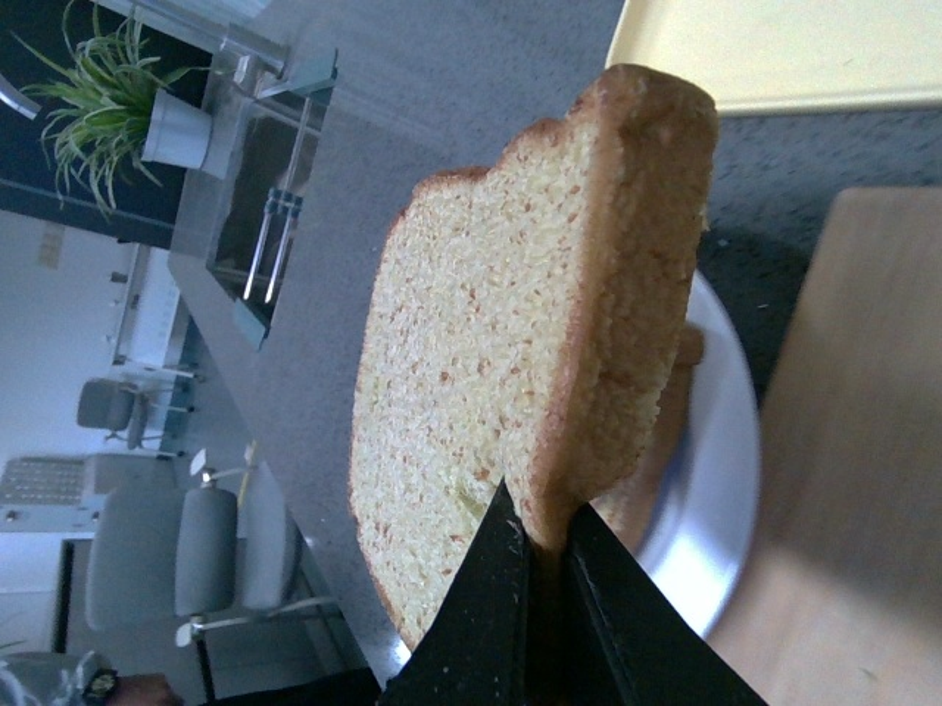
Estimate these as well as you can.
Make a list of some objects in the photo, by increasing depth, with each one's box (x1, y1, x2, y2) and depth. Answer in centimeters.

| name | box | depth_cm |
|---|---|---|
| wooden cutting board | [711, 188, 942, 706] | 16.2 |
| white plate | [639, 272, 759, 637] | 18.6 |
| pale yellow tray | [606, 0, 942, 115] | 22.4 |

